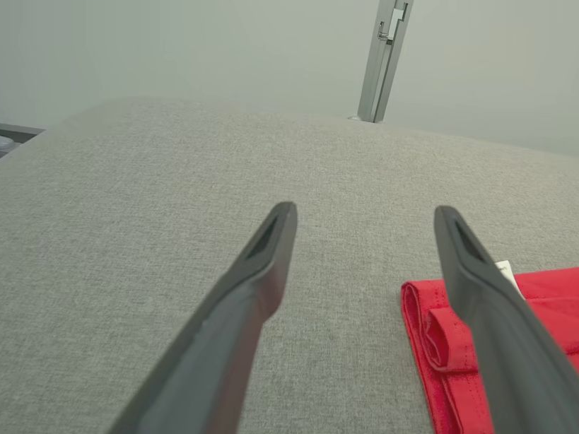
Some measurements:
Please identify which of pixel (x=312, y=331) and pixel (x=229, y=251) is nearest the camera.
pixel (x=312, y=331)

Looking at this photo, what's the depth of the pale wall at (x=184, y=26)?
26.6 inches

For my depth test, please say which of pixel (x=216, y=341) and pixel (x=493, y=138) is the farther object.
pixel (x=493, y=138)

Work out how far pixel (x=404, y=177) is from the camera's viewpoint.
13.4 inches

